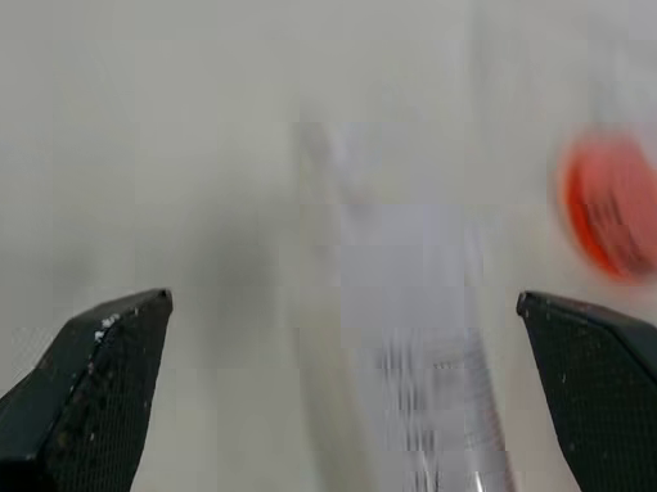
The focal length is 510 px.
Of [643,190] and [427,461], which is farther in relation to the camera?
[643,190]

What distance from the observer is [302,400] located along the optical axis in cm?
11.9

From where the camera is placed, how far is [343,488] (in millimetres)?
119

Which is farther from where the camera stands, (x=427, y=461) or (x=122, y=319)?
(x=427, y=461)

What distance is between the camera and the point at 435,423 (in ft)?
0.412

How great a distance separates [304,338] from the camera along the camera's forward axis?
0.123 meters

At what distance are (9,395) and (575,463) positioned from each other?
8.3 centimetres

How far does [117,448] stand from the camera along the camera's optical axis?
0.228ft

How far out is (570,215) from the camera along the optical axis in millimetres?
192

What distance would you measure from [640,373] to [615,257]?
14.6 centimetres

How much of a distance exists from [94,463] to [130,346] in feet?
0.059

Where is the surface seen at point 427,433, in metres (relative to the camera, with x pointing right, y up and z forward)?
(0.024, -0.047, 0.124)

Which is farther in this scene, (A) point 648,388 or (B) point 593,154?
(B) point 593,154

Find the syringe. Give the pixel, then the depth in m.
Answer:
(435,382), 0.128 m

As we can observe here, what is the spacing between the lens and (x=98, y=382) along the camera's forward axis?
0.213 feet

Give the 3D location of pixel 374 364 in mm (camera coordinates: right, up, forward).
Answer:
(11, -29, 125)

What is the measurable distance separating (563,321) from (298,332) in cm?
5.9

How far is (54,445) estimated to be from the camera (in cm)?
5.5
